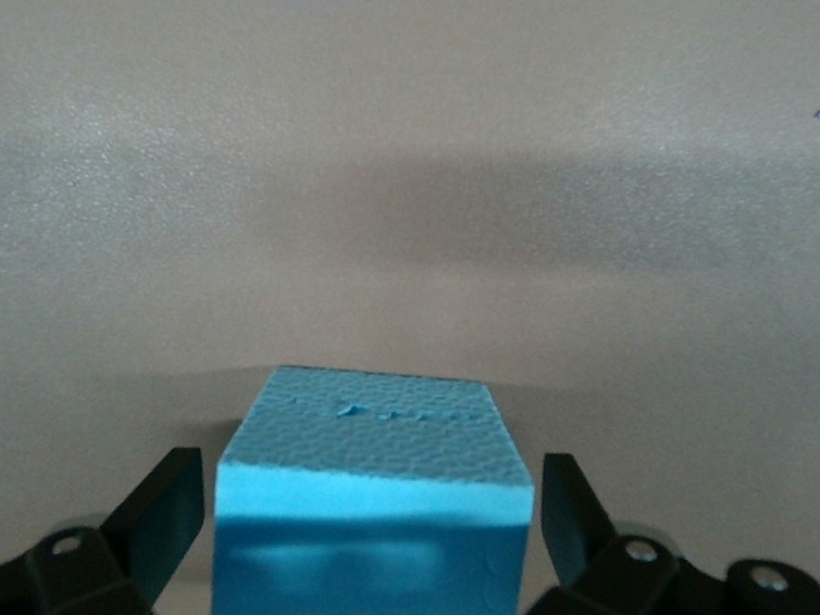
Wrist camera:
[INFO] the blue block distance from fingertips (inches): 2.4
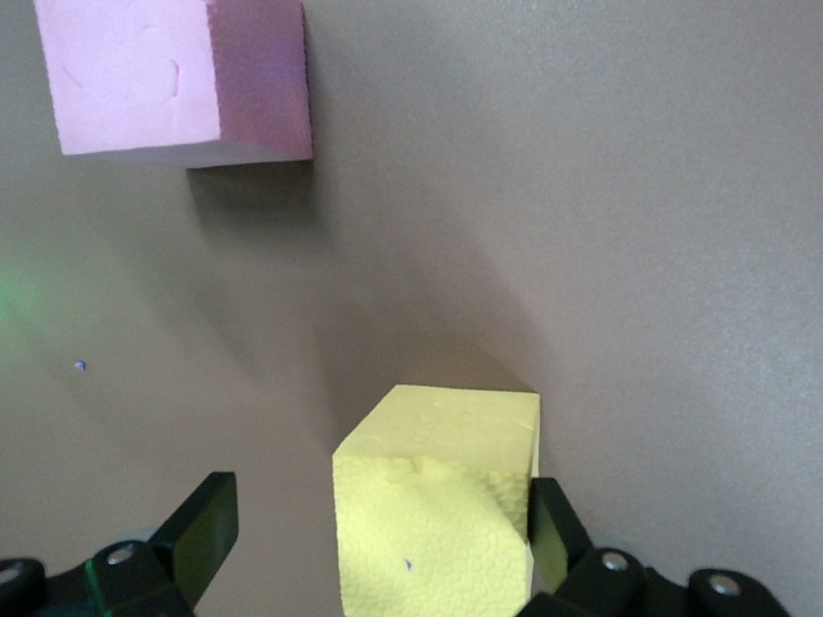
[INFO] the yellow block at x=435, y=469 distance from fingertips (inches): 1.3
